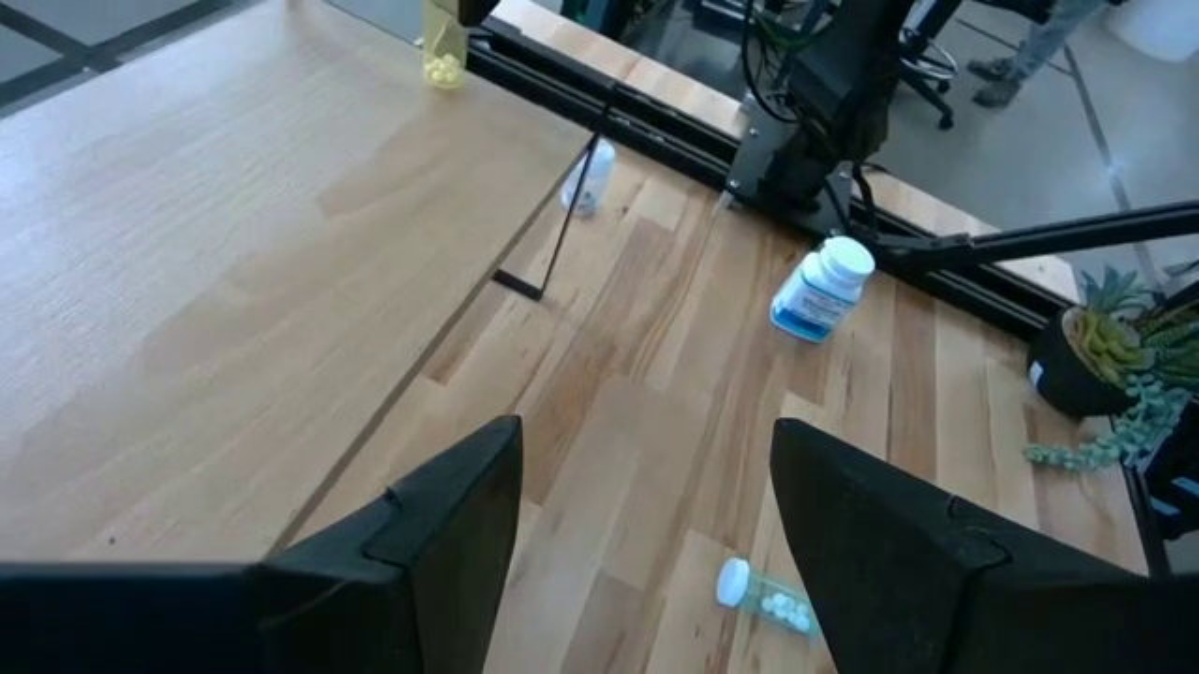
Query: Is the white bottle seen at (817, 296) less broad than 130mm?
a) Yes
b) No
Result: a) Yes
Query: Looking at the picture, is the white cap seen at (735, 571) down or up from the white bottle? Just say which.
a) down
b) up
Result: a) down
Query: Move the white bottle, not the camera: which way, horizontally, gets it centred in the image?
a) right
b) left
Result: b) left
